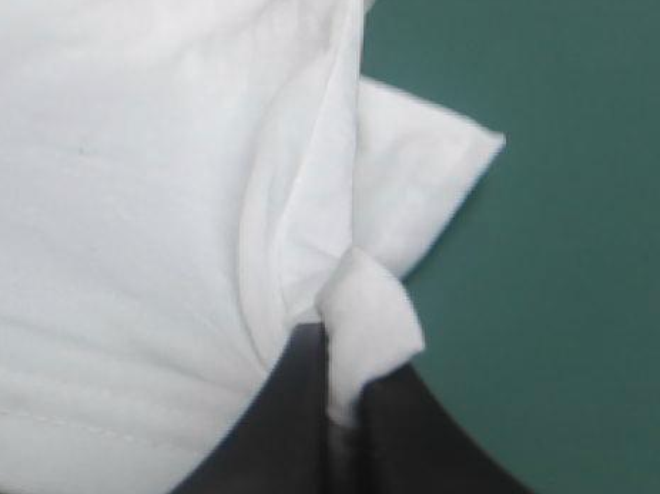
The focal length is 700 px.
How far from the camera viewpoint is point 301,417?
3.50 inches

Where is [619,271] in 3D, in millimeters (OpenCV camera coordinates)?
(108, 9, 268)

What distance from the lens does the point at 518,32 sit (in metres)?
0.302

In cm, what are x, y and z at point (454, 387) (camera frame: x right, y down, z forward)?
(4.3, 4.9, 25.1)

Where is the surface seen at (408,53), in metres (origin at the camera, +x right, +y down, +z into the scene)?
(0.034, -0.083, 0.297)

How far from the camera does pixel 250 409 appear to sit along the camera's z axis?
92 millimetres

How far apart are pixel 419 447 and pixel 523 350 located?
0.605 feet

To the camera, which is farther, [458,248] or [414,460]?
[458,248]

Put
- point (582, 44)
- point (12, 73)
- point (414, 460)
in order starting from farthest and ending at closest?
point (582, 44), point (12, 73), point (414, 460)

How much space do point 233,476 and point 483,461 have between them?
0.027m

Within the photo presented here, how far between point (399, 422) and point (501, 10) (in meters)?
0.260

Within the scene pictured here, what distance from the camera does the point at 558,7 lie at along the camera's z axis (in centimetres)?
30.6

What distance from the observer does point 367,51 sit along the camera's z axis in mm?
294

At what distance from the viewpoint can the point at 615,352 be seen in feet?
0.843

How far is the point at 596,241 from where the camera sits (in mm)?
271

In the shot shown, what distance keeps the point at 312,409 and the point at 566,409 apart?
0.183 metres

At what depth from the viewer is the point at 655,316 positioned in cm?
26.2

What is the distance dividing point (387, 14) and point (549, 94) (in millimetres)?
78

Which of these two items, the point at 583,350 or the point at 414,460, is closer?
the point at 414,460

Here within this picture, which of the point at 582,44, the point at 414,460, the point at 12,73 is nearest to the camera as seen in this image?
the point at 414,460

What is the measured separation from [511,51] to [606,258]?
0.096 m

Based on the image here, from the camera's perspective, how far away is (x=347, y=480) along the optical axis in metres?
0.110

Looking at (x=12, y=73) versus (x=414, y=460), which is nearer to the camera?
(x=414, y=460)
